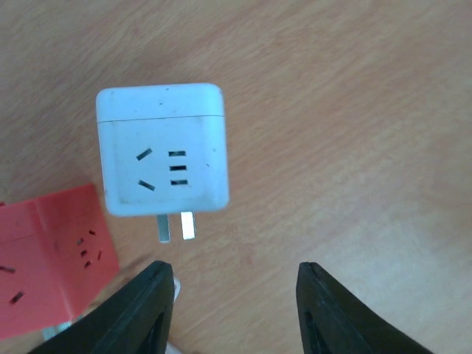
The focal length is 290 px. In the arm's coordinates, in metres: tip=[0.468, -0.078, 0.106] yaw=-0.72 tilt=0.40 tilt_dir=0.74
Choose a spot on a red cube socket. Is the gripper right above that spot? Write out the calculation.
Red cube socket: at (57, 254)
Spot straight below the gripper: (230, 219)
Gap right in the image ≈ -0.080 m
Gap up in the image ≈ -0.005 m
Image right, in the arm's axes = (cos(yaw), sin(yaw)) = (cos(-0.72), sin(-0.72)) = (0.752, -0.659)
Image up, in the arm's axes = (-sin(yaw), cos(yaw)) = (0.659, 0.752)
Move = gap right × image right + gap up × image up = -0.080 × (0.752, -0.659) + (-0.005) × (0.659, 0.752) = (-0.063, 0.049) m
New position = tip + move = (0.468, -0.078) + (-0.063, 0.049) = (0.405, -0.029) m
Length of the move = √((-0.063)² + 0.049²) = 0.080 m
Lined up (within 0.02 m)? 0.080 ≥ 0.02, so no
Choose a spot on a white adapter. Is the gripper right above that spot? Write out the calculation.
White adapter: at (163, 132)
Spot straight below the gripper: (230, 219)
Gap right in the image ≈ -0.030 m
Gap up in the image ≈ 0.049 m
Image right, in the arm's axes = (cos(yaw), sin(yaw)) = (cos(-0.72), sin(-0.72)) = (0.752, -0.659)
Image up, in the arm's axes = (-sin(yaw), cos(yaw)) = (0.659, 0.752)
Move = gap right × image right + gap up × image up = -0.030 × (0.752, -0.659) + 0.049 × (0.659, 0.752) = (0.010, 0.057) m
New position = tip + move = (0.468, -0.078) + (0.010, 0.057) = (0.478, -0.021) m
Length of the move = √(0.010² + 0.057²) = 0.058 m
Lined up (within 0.02 m)? 0.058 ≥ 0.02, so no
